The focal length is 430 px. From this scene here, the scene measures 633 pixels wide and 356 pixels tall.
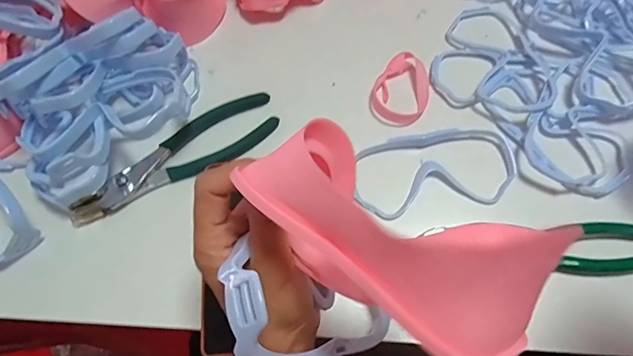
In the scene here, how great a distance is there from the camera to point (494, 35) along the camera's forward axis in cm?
45.4

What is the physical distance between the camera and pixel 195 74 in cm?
45.5

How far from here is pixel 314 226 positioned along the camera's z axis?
0.595ft

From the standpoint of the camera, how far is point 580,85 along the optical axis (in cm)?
41.9

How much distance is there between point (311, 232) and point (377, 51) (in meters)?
0.318

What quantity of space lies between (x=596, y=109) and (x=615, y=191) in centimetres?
8.1

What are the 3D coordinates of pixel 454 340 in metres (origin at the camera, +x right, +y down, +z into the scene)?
(0.049, 0.058, 0.153)

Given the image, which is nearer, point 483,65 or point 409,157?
point 409,157

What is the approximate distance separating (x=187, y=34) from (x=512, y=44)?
35.4 centimetres

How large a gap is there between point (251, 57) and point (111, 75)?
0.138 meters

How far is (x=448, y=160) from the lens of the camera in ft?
1.279

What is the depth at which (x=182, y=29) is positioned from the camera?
1.605ft

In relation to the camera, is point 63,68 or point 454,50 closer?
point 63,68

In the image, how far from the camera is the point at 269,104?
426 millimetres

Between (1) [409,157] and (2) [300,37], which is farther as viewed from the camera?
(2) [300,37]

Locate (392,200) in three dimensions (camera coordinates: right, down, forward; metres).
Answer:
(0.067, 0.019, 0.380)

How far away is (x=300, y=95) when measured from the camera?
434mm

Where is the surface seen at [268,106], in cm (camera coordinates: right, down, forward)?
(-4.7, -7.1, 42.5)

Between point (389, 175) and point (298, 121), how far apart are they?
0.337 feet

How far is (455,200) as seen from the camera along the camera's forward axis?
1.237ft

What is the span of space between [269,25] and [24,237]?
1.037 ft
